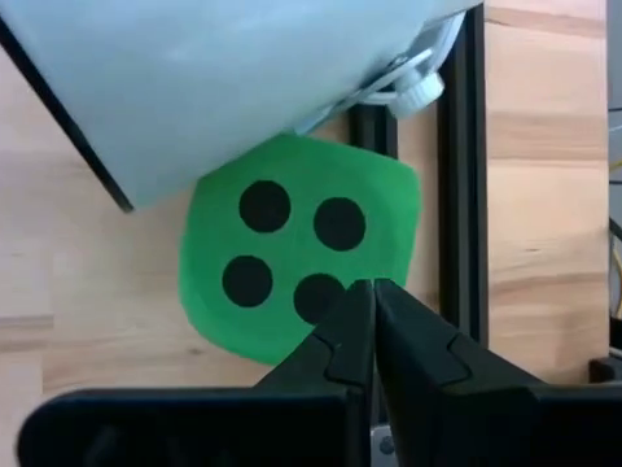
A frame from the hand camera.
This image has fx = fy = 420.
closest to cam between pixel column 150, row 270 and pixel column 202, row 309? Pixel column 202, row 309.
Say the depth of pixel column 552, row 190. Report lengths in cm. 25.2 centimetres.
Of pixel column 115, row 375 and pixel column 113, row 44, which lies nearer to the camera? Pixel column 113, row 44.
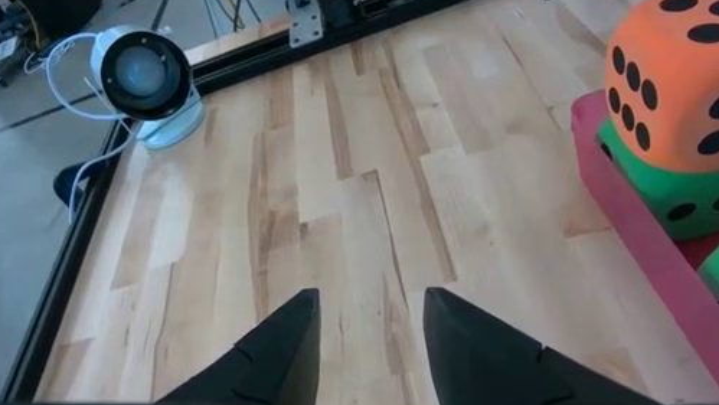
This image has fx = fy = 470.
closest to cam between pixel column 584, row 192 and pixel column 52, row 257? Pixel column 584, row 192.
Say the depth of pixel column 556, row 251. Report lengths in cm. 36.5 centimetres.
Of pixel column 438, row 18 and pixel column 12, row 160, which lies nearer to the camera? Pixel column 438, row 18.
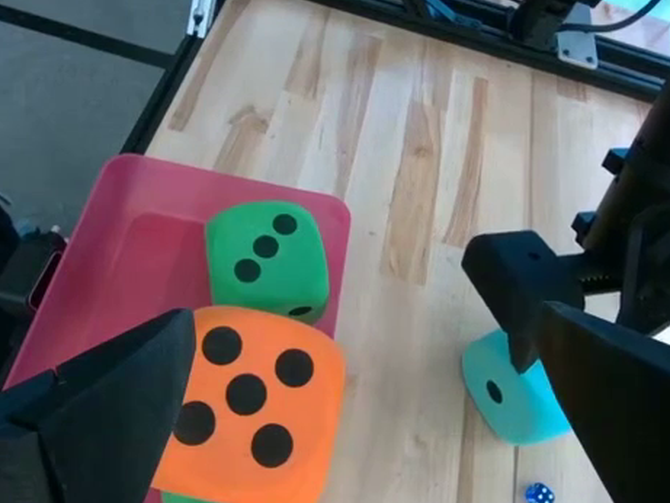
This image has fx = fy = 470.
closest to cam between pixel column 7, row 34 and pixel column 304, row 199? Pixel column 304, row 199.
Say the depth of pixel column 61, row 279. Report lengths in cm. 30.4 centimetres.
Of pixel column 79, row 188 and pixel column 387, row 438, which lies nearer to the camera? Pixel column 387, row 438.
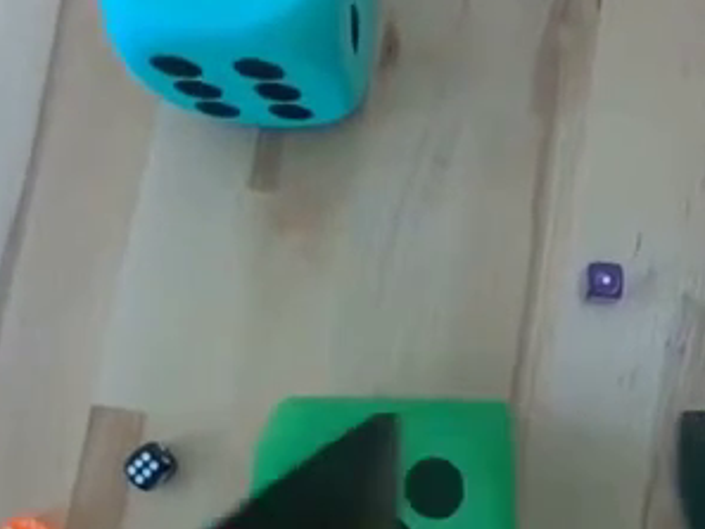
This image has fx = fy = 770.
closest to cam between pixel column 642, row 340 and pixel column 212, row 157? Pixel column 642, row 340.
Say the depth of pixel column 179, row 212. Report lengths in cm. 32.8 centimetres.
